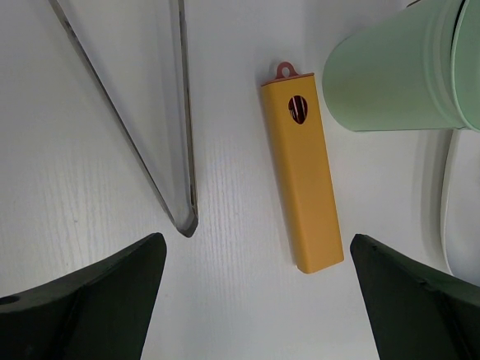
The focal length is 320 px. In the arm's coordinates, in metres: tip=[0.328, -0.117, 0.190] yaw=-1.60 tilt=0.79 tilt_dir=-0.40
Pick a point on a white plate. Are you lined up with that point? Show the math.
White plate: pixel (469, 239)
Where the gripper would land if lowered vertically: (199, 195)
Error right in the picture ≈ 0.372 m
Error up in the picture ≈ -0.072 m
Picture right, in the arm's axes = (cos(yaw), sin(yaw)) = (cos(-1.60), sin(-1.60)) = (-0.029, -1.000)
Picture up, in the arm's axes = (-sin(yaw), cos(yaw)) = (1.000, -0.029)
Move = error right × picture right + error up × picture up = 0.372 × (-0.029, -1.000) + (-0.072) × (1.000, -0.029) = (-0.083, -0.370) m
Target = tip + move = (0.328, -0.117) + (-0.083, -0.370) = (0.245, -0.487) m
Length of the move = √((-0.083)² + (-0.370)²) = 0.379 m
Lined up (within 0.02 m)? 0.379 ≥ 0.02, so no
